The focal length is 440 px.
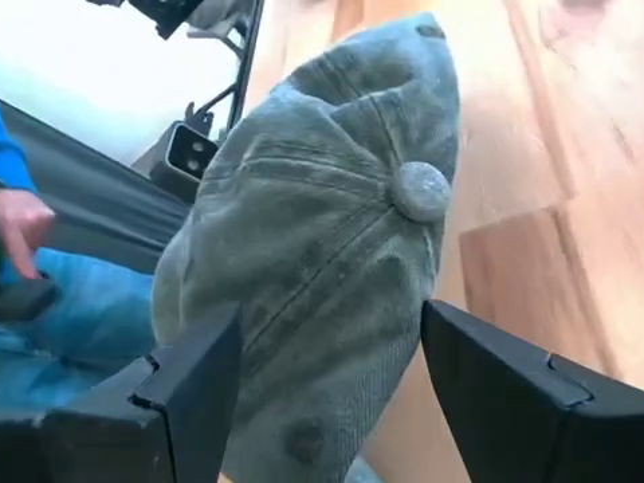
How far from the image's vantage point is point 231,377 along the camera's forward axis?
8.8cm

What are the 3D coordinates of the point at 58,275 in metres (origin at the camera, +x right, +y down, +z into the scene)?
(-0.465, 0.060, 0.730)

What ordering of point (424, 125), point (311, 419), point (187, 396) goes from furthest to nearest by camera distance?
point (424, 125), point (311, 419), point (187, 396)

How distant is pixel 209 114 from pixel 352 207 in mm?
299

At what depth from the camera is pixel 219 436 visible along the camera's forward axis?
3.20 inches

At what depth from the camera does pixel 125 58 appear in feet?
8.586

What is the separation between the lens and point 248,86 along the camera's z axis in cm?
39.5

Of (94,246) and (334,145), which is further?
(94,246)

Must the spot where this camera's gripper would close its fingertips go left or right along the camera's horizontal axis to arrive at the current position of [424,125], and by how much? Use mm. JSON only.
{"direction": "right", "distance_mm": 25}

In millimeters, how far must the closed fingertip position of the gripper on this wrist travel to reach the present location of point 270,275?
20

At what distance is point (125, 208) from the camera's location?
208.7cm

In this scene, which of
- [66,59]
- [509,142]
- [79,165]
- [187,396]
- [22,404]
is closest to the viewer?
[187,396]

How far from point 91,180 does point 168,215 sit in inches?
16.46

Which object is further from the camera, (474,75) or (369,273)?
(474,75)

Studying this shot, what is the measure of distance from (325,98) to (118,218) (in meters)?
2.173

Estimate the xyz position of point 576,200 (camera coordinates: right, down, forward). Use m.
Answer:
(0.089, -0.014, 0.155)

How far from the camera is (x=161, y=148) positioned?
1.052 feet

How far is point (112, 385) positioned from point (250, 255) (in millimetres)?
57

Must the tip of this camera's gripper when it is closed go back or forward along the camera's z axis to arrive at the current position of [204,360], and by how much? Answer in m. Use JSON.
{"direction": "back", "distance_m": 0.038}

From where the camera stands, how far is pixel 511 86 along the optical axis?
0.195m

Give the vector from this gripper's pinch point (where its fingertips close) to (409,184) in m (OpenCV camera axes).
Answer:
(0.019, -0.034, 0.005)

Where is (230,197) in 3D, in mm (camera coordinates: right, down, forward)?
(-27, -13, 123)

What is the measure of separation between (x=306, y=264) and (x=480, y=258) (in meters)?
0.088

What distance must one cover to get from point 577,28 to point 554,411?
0.181m

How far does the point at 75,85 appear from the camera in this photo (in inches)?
99.60

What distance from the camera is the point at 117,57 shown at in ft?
8.501

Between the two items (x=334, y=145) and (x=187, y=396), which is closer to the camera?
(x=187, y=396)
